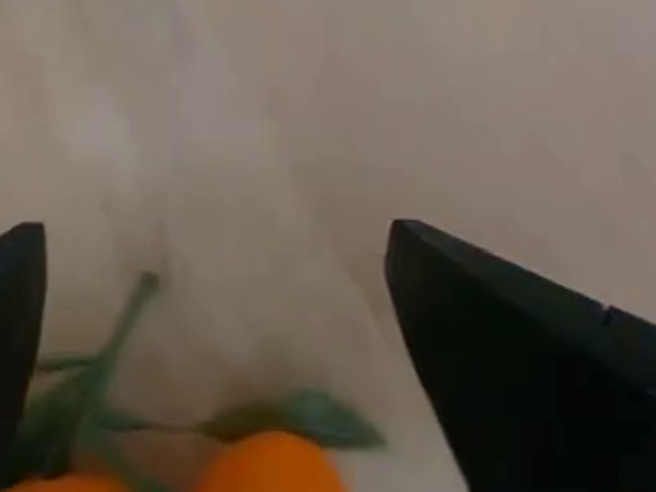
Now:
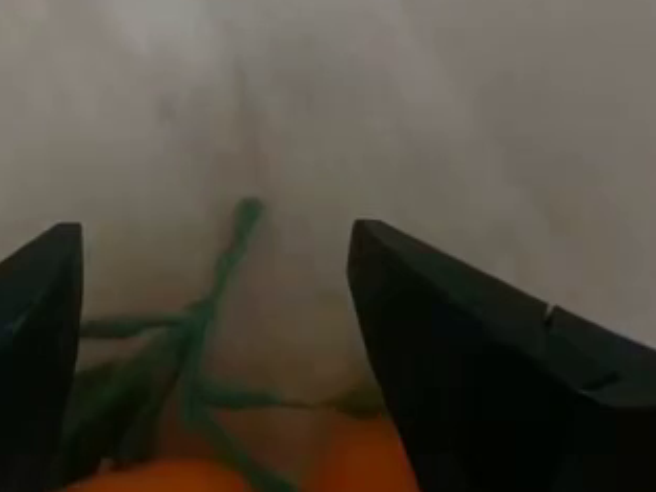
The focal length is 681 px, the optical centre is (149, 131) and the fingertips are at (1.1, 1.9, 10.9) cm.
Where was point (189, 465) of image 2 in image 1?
[96, 478]
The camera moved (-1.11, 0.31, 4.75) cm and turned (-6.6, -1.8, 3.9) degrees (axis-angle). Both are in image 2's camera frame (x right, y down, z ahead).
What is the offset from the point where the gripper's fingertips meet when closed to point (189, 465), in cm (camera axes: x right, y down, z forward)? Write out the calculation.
In image 1: (96, 478)
Lens distortion: small
Without the rotation = (96, 478) rotated by (6.6, 1.8, -3.9) degrees = (139, 386)
Shift in y = 386 - 465 = -79 px
Pixels from centre = 386 - 131 = 255 px
Depth = (focal length * move down - pixels from centre * move ahead) / shift = (681 * 0.31 - 255 * 4.75) / (-79) = (211.11 - 1211.25) / (-79) = -1000.14 / (-79) = 12.7 cm
Right of the camera = (x - centre x) * depth / focal length = (189 - 149) * 12.7 / 681 = 0.7 cm
Down from the camera = (y - centre y) * depth / focal length = (465 - 131) * 12.7 / 681 = 6.2 cm
Offset = (right, down, depth) - fingertips = (0.7, 6.2, 12.7) - (1.1, 1.9, 10.9) = (-0.4, 4.3, 1.8) cm
Between the fingers? no
